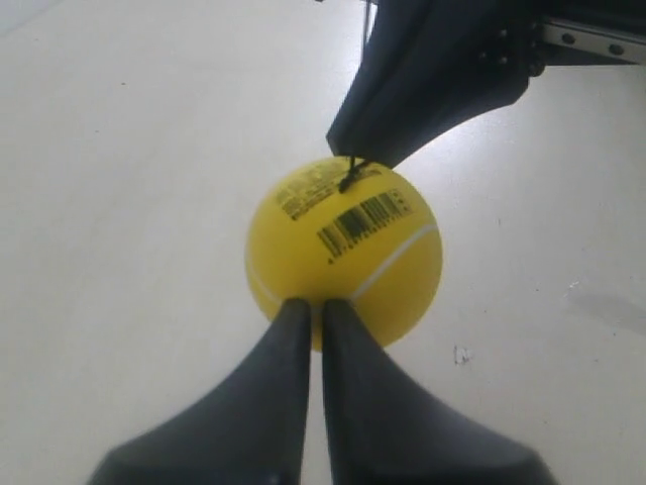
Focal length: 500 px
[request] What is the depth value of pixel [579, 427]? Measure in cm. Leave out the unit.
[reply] 25
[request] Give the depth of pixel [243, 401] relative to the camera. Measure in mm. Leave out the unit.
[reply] 70
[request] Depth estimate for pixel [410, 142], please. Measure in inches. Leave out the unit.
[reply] 7
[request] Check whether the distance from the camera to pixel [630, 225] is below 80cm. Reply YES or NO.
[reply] YES.
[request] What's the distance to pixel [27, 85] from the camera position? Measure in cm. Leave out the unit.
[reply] 49
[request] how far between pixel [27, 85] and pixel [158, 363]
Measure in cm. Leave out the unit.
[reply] 36
